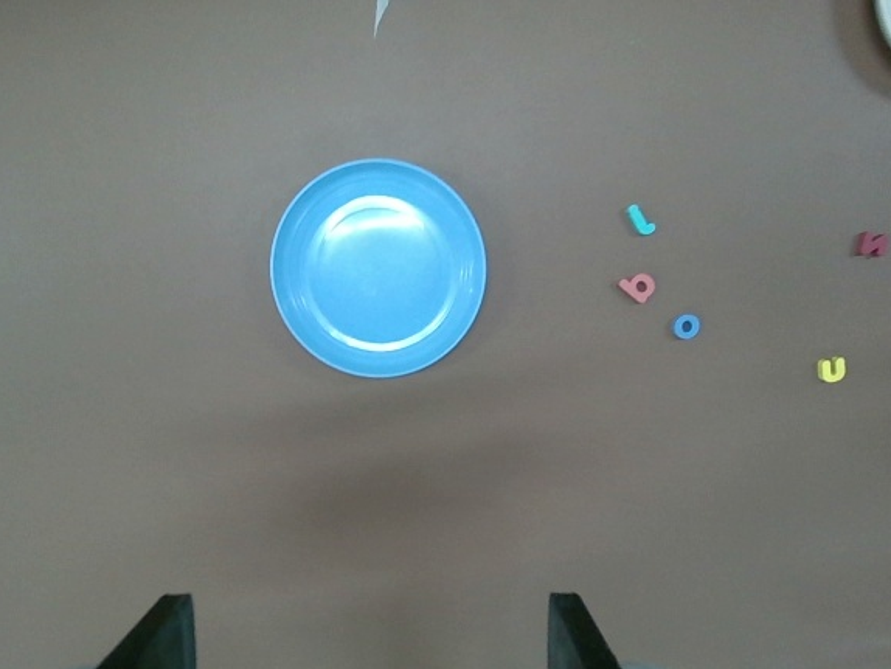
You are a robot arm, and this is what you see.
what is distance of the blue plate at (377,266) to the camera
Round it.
Around 57 centimetres
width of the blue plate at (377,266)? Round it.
Around 20 centimetres
